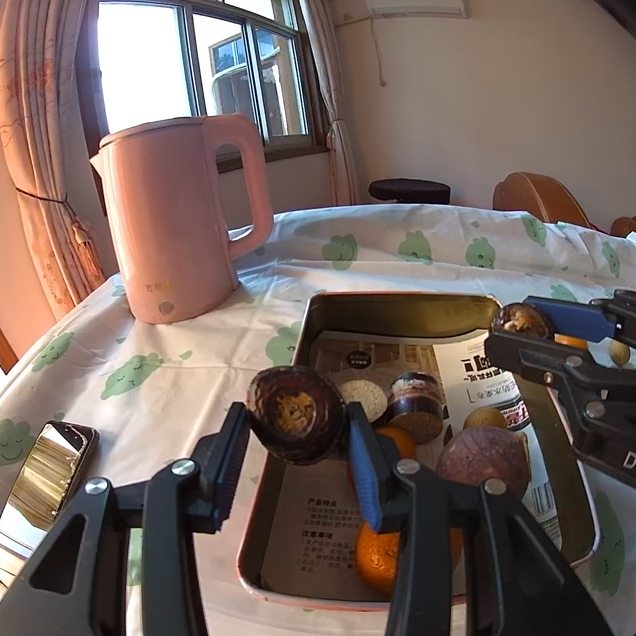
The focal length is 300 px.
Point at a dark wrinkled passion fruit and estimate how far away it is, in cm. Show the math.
Location: (297, 409)
Edge pixels: (296, 366), (296, 464)
Size in pixels = 464 - 366 = 98 px
Real size ≈ 3.8 cm
Distance = focal length * real size / size in pixels = 300 * 3.8 / 98 = 11.6 cm
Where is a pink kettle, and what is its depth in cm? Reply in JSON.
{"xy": [175, 250], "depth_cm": 27.7}
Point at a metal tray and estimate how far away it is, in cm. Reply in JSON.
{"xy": [392, 314], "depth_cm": 22.6}
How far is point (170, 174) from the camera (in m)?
0.24
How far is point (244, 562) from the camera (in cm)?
8.2
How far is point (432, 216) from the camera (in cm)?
35.2
